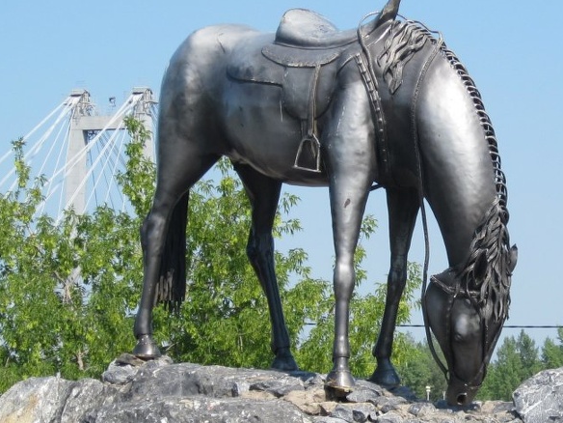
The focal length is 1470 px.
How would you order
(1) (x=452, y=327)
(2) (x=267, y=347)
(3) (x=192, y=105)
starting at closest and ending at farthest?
1. (1) (x=452, y=327)
2. (3) (x=192, y=105)
3. (2) (x=267, y=347)

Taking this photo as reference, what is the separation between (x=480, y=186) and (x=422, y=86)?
2.23ft

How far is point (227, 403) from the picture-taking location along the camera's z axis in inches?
315

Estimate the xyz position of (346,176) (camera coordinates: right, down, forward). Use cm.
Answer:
(37, -20, 842)

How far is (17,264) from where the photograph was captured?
1845cm

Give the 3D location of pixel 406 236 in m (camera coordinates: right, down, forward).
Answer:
(0.76, 0.15, 8.92)

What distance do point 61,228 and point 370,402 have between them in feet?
38.1

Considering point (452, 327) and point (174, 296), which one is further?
point (174, 296)

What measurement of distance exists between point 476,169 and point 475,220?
283mm

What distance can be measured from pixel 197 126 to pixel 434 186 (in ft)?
6.84

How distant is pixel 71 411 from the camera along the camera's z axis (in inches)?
369

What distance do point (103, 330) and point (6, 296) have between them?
1.61 m

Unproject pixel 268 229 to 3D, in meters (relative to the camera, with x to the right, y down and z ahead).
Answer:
(-0.08, 0.12, 9.85)

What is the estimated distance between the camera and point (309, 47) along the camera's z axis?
9027mm

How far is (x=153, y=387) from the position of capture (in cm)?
908

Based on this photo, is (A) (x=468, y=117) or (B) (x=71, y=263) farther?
(B) (x=71, y=263)

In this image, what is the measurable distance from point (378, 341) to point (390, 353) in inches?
4.3

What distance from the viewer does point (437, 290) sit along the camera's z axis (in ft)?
26.6

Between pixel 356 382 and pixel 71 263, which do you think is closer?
pixel 356 382

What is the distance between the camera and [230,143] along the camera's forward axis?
9.44m

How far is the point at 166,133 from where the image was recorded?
9.77m

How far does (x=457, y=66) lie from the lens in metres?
8.44

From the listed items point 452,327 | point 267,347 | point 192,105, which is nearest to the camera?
point 452,327
